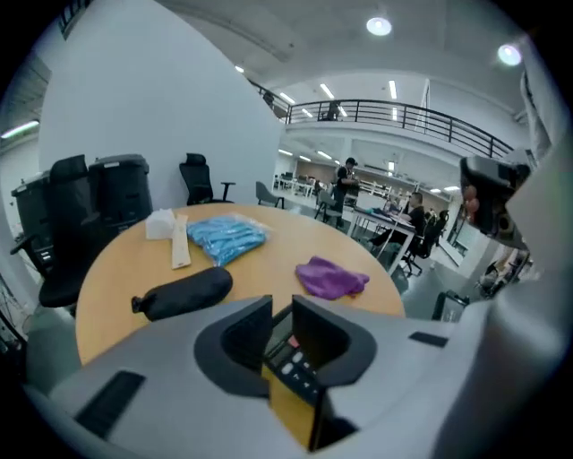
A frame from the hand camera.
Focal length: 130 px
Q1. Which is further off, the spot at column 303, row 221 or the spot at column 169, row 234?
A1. spot at column 303, row 221

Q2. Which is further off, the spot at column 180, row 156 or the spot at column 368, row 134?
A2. spot at column 368, row 134

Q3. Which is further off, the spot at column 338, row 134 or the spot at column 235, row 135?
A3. spot at column 338, row 134

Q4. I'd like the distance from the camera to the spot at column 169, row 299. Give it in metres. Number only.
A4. 0.15

